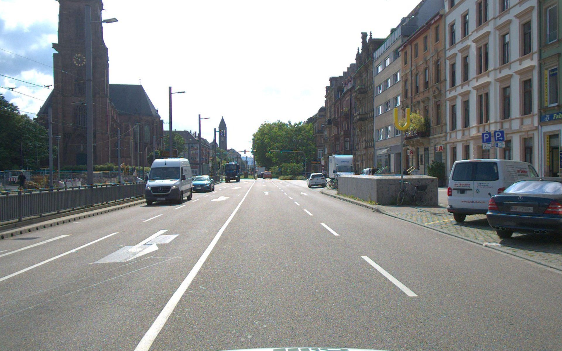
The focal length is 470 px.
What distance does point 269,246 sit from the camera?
10.3 meters

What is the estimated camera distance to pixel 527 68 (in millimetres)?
29705

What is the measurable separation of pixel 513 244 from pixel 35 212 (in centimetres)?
1469

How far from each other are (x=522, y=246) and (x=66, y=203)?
1609cm

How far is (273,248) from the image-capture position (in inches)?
389

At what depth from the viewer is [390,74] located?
60154 mm

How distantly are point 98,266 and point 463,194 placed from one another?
11407 mm

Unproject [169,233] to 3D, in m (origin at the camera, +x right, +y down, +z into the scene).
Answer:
(-3.21, 1.60, 13.09)

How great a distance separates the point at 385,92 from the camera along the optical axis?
62.7 metres

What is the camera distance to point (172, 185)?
27.5 m

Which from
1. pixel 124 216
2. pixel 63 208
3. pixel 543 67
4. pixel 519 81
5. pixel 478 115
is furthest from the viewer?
pixel 478 115

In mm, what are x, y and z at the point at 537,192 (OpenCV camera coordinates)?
(5869, 429, 11008)

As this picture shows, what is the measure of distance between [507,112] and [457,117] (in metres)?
8.13

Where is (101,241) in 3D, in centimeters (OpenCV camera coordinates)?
(-468, 166, 1203)

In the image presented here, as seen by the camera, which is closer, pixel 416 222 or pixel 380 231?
pixel 380 231

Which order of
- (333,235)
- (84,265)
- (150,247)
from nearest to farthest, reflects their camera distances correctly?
1. (84,265)
2. (150,247)
3. (333,235)

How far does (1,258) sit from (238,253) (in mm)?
5049

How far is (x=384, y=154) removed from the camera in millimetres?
63591

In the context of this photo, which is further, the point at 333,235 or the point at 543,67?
the point at 543,67

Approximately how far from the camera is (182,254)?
9.37 meters

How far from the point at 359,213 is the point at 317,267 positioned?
1214 cm

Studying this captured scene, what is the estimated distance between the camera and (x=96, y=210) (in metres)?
21.6

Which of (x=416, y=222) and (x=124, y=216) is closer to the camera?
(x=416, y=222)
